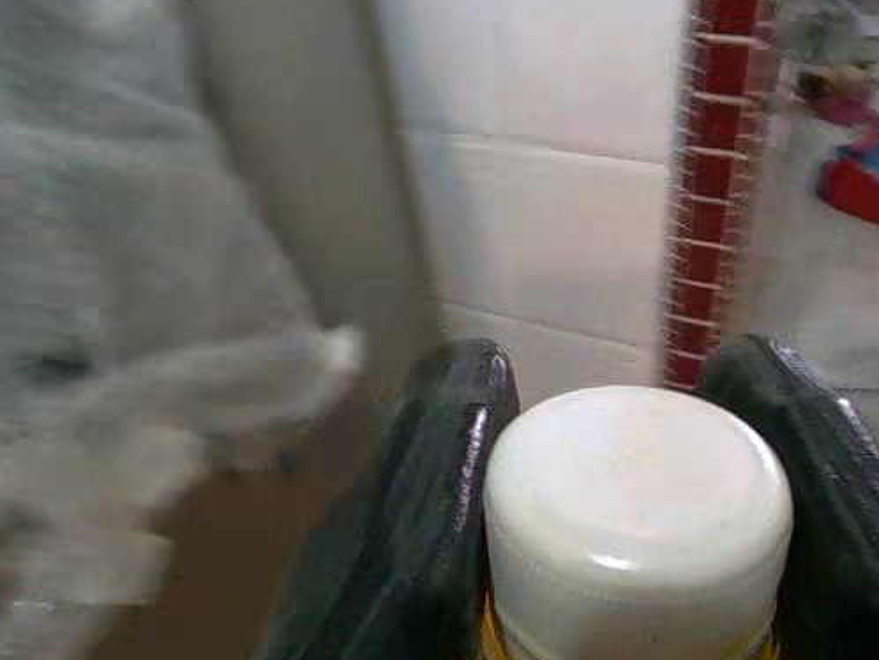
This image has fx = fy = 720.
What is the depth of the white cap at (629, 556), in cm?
6.3
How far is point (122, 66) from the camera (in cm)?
33.3
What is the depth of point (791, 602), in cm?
6.5
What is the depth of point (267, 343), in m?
0.432
